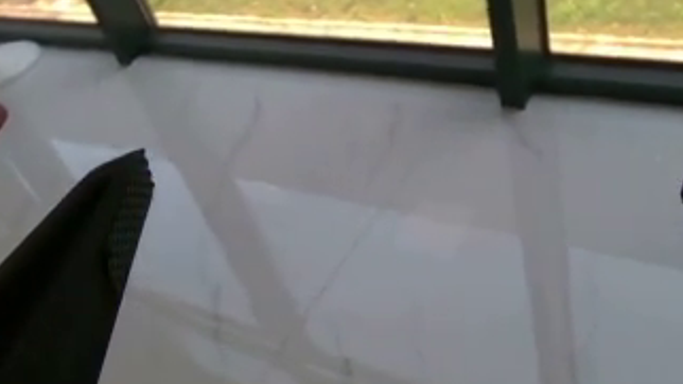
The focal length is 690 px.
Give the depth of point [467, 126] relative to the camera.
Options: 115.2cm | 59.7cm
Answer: 115.2cm
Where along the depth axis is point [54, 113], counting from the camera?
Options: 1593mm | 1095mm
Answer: 1593mm
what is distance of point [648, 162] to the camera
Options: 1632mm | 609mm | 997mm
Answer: 997mm
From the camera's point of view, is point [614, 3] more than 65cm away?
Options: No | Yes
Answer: Yes
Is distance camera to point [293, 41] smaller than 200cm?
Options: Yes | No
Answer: Yes
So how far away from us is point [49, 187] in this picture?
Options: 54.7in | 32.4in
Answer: 54.7in
